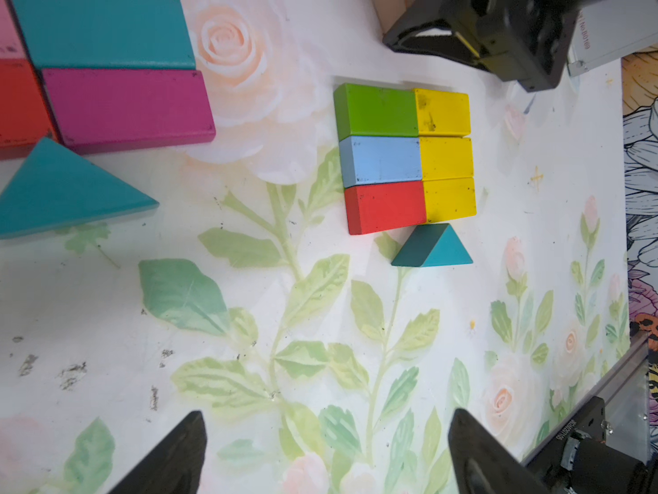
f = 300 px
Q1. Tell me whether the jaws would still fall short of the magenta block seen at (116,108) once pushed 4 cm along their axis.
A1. yes

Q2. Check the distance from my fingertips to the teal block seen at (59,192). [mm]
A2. Distance is 125 mm.

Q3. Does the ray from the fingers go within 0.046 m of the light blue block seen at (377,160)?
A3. no

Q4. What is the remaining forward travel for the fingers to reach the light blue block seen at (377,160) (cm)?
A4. 14.5 cm from the fingertips.

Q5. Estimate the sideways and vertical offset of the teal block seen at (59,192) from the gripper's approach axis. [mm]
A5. It's 100 mm left and 59 mm up in the gripper's frame.

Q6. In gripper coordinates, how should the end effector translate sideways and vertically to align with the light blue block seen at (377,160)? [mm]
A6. Shift 31 mm right and 52 mm up.

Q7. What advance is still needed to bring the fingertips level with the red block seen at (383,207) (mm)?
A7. Roughly 135 mm.

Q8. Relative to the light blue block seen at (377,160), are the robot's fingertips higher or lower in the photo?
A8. The robot's fingertips are lower in the photo.

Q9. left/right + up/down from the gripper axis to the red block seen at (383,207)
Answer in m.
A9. To line the gripper up with the red block seen at (383,207) in its own frame, it should move 0.036 m right and 0.025 m up.

